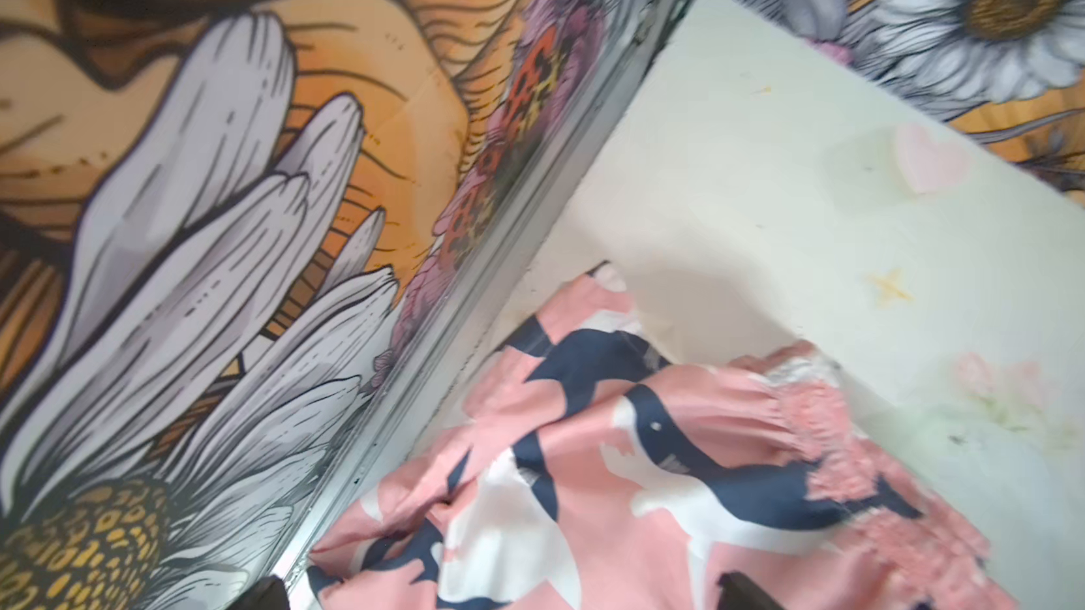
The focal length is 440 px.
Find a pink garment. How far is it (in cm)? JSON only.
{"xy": [514, 580], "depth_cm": 17.7}
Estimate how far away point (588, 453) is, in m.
0.193
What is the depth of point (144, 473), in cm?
13.1
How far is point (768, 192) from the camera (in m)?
0.291
